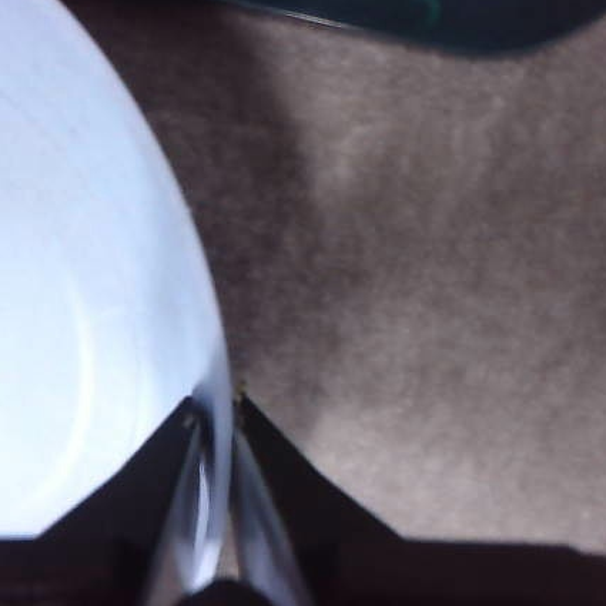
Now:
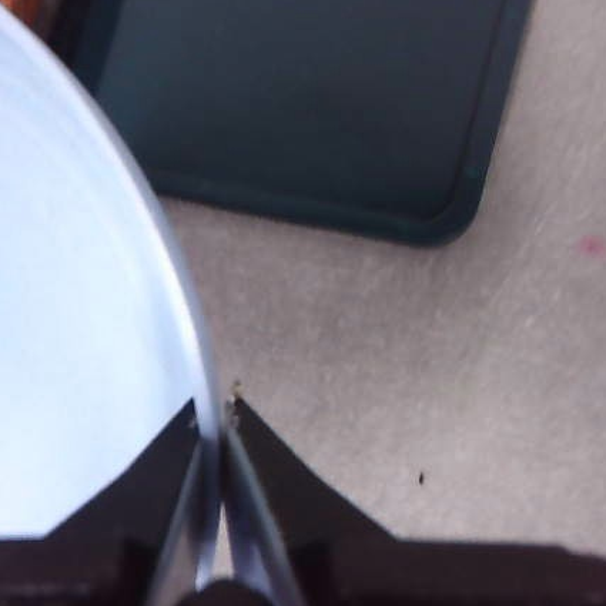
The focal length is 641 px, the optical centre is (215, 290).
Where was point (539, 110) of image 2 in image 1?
out of view
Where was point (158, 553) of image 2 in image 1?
on the gripper
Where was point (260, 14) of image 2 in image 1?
out of view
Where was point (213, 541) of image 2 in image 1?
moved
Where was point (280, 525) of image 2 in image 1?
on the gripper
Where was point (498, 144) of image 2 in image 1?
out of view
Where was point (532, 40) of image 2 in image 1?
out of view
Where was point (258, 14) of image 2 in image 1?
out of view
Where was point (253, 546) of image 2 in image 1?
on the gripper
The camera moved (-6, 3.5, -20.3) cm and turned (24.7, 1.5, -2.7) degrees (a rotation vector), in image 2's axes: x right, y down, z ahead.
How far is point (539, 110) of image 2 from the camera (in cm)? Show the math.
In image 1: out of view, so can't triangulate
Depth by eye ≈ 31.9 cm
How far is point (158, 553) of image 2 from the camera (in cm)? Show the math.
In image 1: it moves with the camera, so can't triangulate
Depth by eye ≈ 7.7 cm
